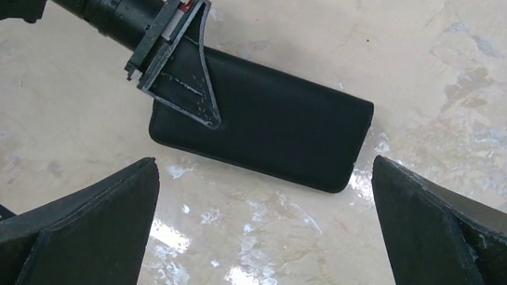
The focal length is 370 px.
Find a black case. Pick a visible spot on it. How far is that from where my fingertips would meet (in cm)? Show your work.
Where the fingertips would meet: at (264, 165), depth: about 14.9 cm
Black case: at (290, 128), depth: about 37.9 cm
Forward = object depth - fingertip depth = 37.9 - 14.9 = 23.0 cm
Right of the fingertips: about 2.5 cm
Down from the fingertips: about -1.0 cm
Distance = sqrt(forward^2 + right^2 + down^2) = sqrt(23.0^2 + 2.5^2 + (-1.0)^2) = 23.2 cm
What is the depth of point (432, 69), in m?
0.44
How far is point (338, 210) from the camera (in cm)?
41.3
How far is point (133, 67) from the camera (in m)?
0.31
